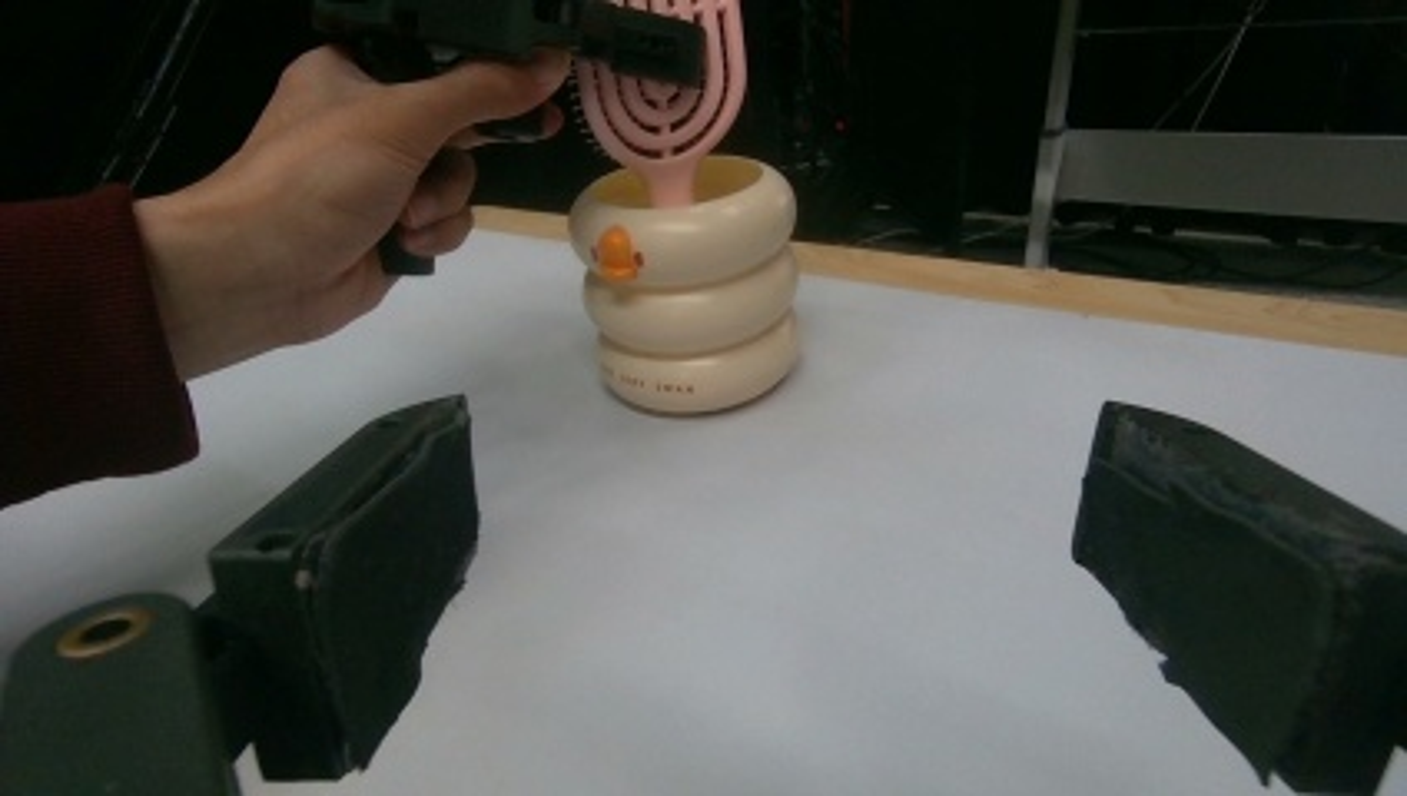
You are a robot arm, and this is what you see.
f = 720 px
What's the actual width across the cream holder, in millimeters? 98
